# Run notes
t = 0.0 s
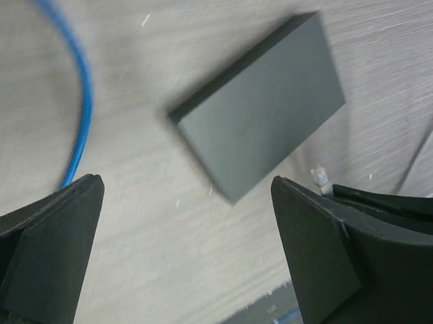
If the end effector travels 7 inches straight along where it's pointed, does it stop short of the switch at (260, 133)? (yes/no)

no

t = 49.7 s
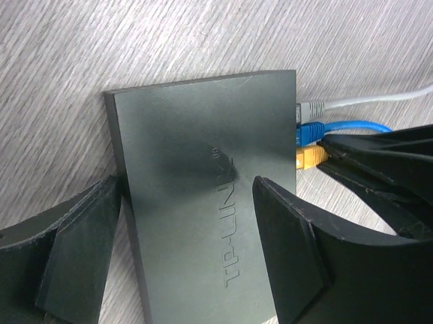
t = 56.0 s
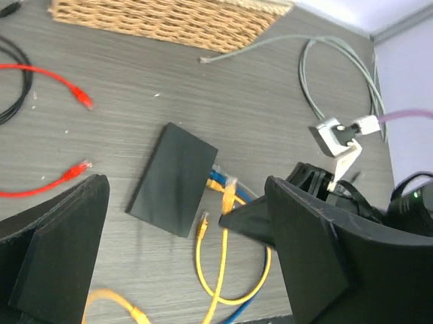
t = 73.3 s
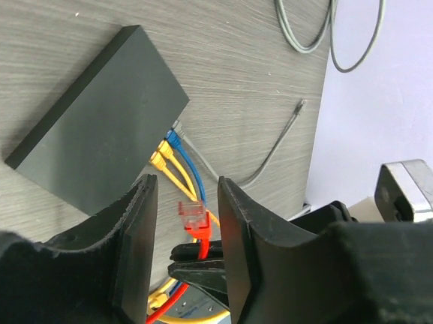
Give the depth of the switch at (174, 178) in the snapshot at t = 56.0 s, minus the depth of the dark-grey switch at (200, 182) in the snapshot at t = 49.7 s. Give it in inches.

12.4 inches

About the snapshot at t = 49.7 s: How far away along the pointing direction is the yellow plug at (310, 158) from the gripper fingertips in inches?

roughly 1.2 inches

